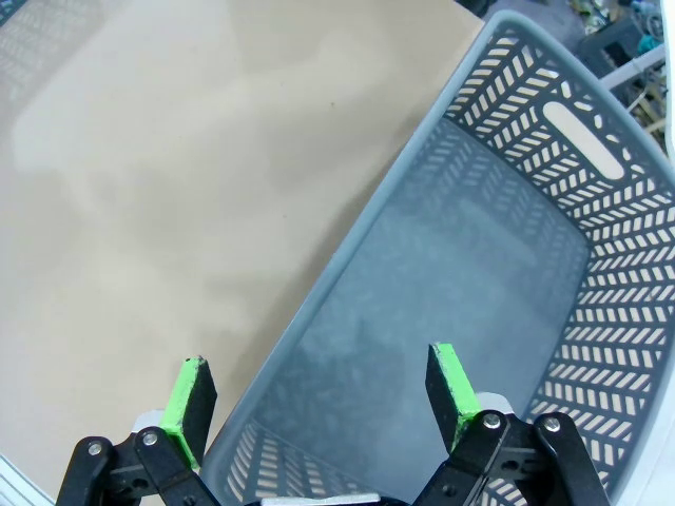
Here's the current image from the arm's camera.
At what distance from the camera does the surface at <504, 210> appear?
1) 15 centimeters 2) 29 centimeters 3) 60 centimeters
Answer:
2
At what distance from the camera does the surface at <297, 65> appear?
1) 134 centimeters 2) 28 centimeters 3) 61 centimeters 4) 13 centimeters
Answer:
2
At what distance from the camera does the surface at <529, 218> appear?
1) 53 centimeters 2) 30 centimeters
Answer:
2
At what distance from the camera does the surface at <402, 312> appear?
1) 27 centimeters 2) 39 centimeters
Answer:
1
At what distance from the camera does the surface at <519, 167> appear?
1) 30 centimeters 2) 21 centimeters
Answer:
1
